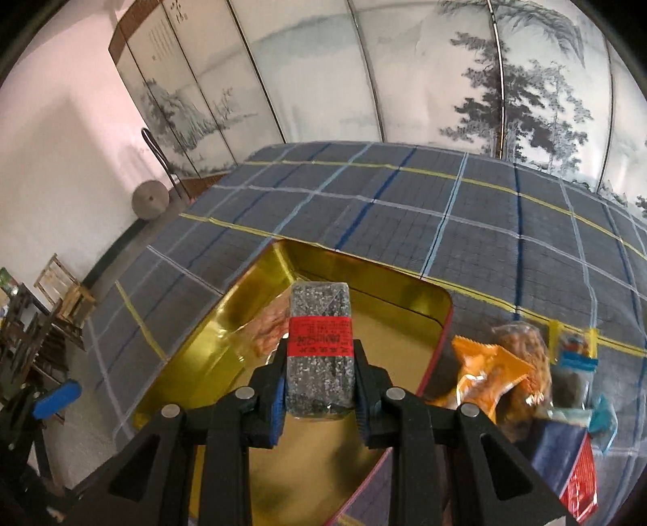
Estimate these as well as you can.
Give the depth of the spot at pixel (150, 168) relative to the camera. [centimeters] 218.6 cm
I'd like the distance from the camera to the spot at pixel (134, 222). [centimeters] 229.1 cm
which one closer to camera, the spot at pixel (449, 251) or the spot at pixel (519, 287)? the spot at pixel (519, 287)
I'd like the distance from the camera to the spot at pixel (128, 323). [centimeters] 30.8 cm
Which is farther away in this picture, the spot at pixel (352, 344) or the spot at pixel (174, 382)? the spot at pixel (174, 382)
